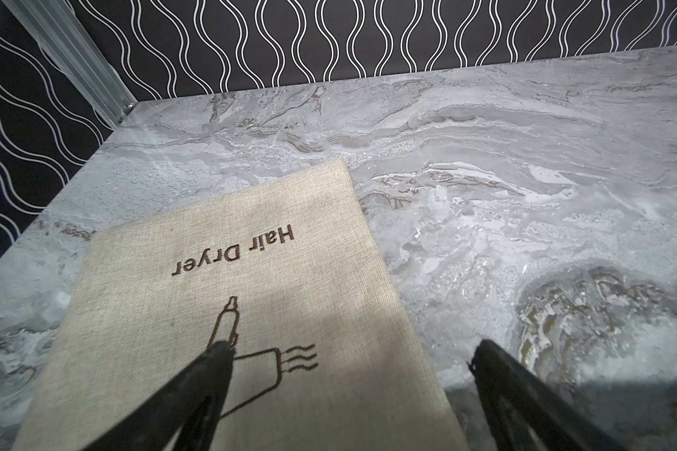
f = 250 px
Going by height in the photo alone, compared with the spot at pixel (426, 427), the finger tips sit higher.
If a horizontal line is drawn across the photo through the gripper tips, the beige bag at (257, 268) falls above it.
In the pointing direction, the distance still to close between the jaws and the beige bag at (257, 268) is 3.4 in.
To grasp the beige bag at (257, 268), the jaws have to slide left.
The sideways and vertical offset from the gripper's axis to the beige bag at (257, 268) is 2.8 in to the left and 1.1 in down.
